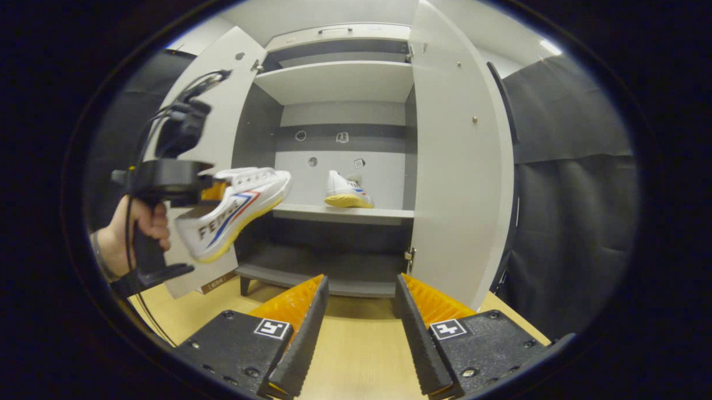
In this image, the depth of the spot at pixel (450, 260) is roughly 189mm.
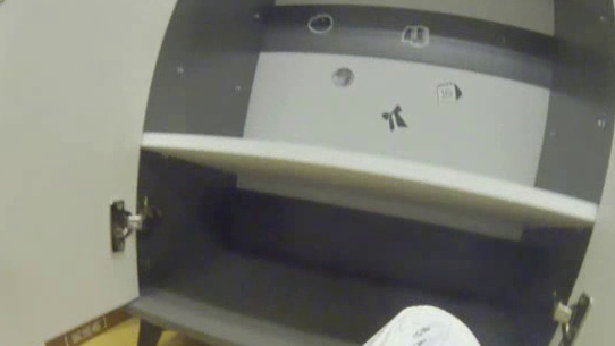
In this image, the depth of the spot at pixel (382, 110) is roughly 571mm.
